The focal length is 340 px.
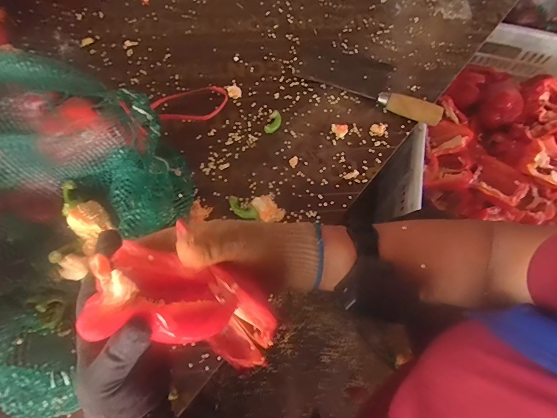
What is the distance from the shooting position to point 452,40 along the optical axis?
60.2cm

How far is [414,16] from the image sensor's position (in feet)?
2.04

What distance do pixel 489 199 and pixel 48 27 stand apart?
0.84 m

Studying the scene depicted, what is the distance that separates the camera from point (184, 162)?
50.7 centimetres

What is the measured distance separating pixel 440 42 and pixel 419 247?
449 millimetres

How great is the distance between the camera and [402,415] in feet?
0.81

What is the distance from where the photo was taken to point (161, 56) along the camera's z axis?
0.58m

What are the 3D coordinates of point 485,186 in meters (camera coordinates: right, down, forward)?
(0.378, -0.041, 0.615)

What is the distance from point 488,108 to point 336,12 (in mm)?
378

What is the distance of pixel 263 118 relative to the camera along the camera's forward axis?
1.771ft

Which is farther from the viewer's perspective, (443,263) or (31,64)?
(31,64)

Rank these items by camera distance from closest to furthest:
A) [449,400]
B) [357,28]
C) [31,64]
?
[449,400]
[31,64]
[357,28]

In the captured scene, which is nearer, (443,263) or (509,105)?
(443,263)

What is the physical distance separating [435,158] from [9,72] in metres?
0.67

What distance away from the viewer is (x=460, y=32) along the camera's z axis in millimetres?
607

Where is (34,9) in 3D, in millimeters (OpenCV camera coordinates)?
(-437, -357, 603)

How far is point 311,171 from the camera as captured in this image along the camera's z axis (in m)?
0.52

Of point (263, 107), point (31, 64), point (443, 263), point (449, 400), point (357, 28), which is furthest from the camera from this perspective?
point (357, 28)

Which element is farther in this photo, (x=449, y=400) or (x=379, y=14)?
(x=379, y=14)

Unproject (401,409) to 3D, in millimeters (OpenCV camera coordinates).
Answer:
(93, 151, 254)

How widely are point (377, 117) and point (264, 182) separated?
21.5 centimetres

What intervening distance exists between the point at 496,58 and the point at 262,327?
34.22 inches

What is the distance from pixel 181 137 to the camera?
20.70 inches
